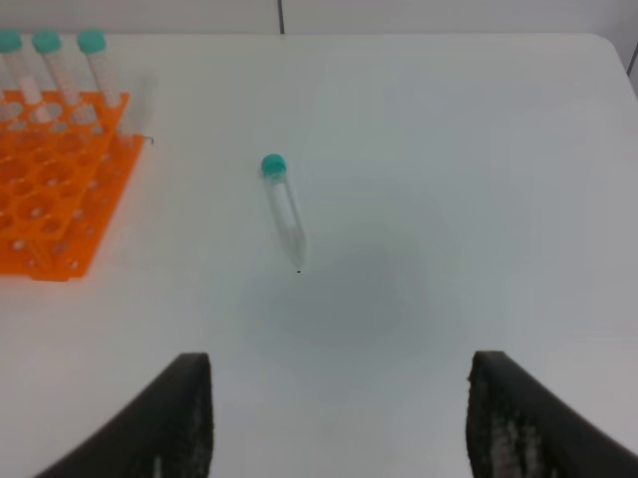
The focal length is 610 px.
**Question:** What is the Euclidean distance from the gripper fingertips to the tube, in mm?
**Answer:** roughly 394 mm

